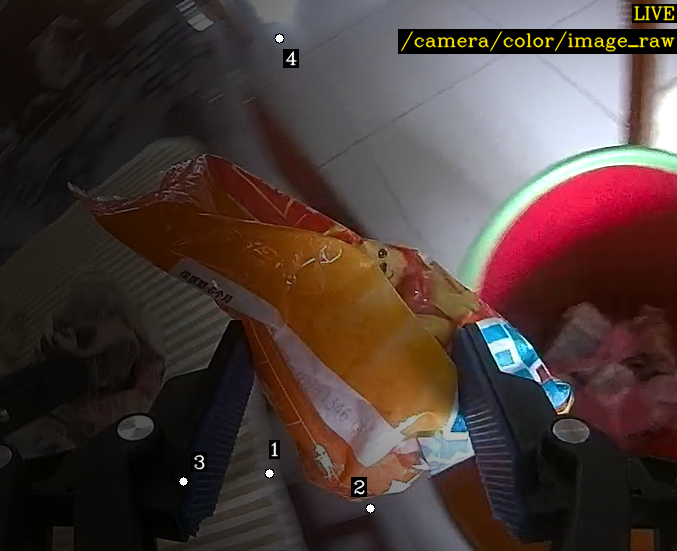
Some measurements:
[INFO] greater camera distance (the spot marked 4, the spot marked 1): the spot marked 4
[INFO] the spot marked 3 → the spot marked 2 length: 0.187 m
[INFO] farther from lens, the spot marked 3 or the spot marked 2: the spot marked 2
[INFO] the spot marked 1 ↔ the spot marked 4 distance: 1.991 m
